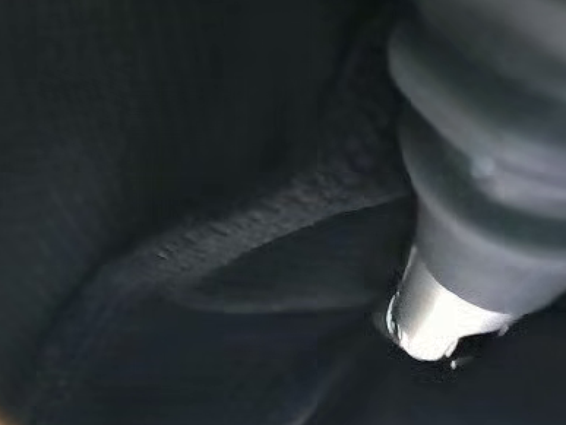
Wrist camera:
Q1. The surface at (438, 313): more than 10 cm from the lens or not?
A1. no

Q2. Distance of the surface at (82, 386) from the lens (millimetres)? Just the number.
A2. 84

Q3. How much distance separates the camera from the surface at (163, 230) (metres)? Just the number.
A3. 0.075

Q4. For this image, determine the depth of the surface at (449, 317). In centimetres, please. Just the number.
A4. 7.3

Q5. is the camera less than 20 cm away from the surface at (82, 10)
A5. yes

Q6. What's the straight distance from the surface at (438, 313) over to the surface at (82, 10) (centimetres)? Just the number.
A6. 7.1

